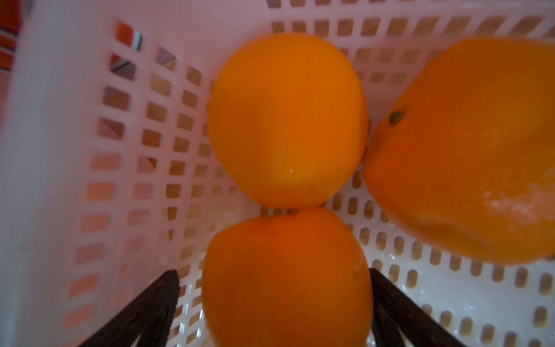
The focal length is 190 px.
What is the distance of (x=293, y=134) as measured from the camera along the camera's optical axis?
0.069 metres

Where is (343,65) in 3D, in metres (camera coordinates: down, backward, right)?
(-0.036, -0.073, 0.027)

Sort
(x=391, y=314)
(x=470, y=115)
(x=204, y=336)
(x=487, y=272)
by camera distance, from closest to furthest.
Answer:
(x=470, y=115), (x=391, y=314), (x=487, y=272), (x=204, y=336)

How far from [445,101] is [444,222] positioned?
0.036m

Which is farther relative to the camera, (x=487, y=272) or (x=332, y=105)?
(x=487, y=272)

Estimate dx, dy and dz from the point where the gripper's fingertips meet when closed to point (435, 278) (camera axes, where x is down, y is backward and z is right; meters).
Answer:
(0.006, -0.014, 0.091)

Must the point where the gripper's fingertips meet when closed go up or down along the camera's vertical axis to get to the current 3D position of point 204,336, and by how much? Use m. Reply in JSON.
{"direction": "down", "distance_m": 0.058}

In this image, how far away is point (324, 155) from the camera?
0.236ft

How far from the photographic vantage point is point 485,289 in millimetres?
103

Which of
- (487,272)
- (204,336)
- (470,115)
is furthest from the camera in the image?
(204,336)

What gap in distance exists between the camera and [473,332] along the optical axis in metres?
0.104

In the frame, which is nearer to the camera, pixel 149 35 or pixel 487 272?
pixel 149 35

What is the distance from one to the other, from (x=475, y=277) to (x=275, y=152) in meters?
0.129

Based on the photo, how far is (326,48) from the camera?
0.072 meters

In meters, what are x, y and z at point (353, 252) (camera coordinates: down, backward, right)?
(0.032, -0.080, 0.034)

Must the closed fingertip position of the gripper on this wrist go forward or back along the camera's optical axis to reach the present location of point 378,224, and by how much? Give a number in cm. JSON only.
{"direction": "forward", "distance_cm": 2.3}

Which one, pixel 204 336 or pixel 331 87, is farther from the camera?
pixel 204 336

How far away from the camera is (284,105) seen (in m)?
0.068

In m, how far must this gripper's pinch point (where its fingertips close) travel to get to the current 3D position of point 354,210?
0.064

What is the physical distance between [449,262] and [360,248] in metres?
0.066

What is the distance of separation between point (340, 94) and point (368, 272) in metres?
0.071

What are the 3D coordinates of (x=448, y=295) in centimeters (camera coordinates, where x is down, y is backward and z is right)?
(6.5, -10.7, 9.8)

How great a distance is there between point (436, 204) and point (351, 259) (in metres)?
0.035

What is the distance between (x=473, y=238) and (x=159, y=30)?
12.7 centimetres

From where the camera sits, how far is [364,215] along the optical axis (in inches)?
4.77

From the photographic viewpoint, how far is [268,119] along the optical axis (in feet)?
0.229

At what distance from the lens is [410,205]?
70 millimetres
